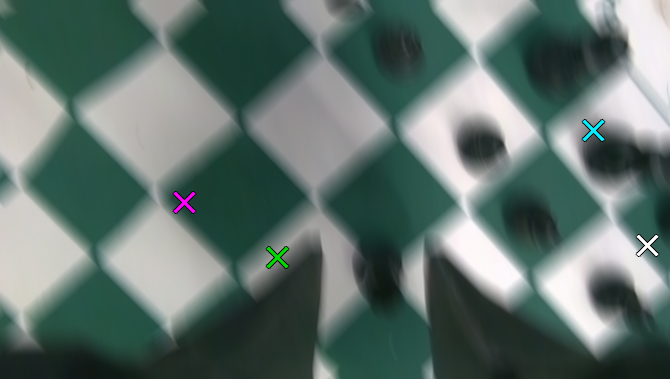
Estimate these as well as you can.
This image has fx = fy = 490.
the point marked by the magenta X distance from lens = 175 millimetres
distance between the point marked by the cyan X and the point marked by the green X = 119 millimetres
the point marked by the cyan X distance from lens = 162 millimetres
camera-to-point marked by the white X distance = 165 millimetres
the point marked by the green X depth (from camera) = 175 millimetres
